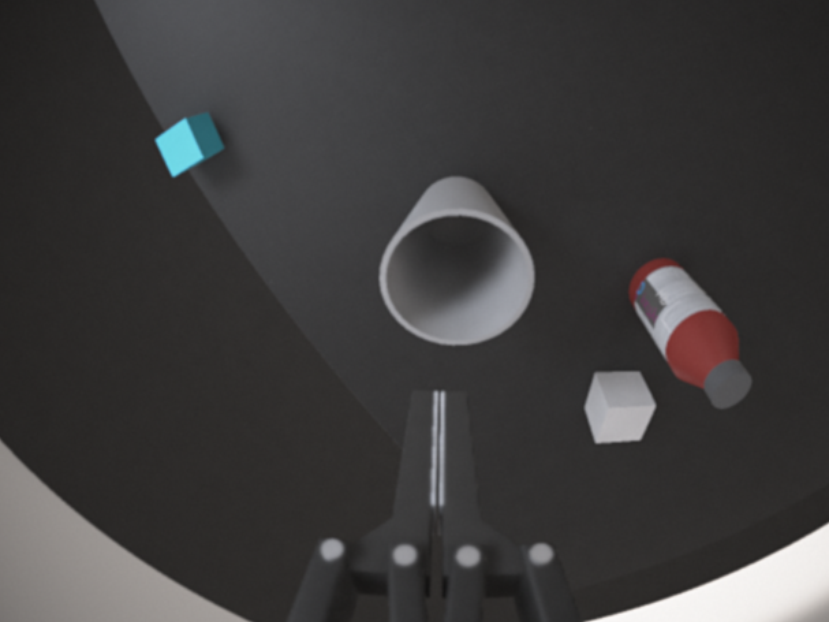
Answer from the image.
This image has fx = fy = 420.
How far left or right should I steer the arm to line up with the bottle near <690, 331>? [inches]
Approximately 6.3 in to the right.

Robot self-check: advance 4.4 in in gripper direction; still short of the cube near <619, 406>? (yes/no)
yes

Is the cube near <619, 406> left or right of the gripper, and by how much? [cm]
Looks like 15.0 cm to the right.

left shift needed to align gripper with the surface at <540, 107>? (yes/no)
no

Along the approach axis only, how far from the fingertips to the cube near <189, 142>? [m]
Around 0.169 m to go.

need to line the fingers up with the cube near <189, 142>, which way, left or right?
left

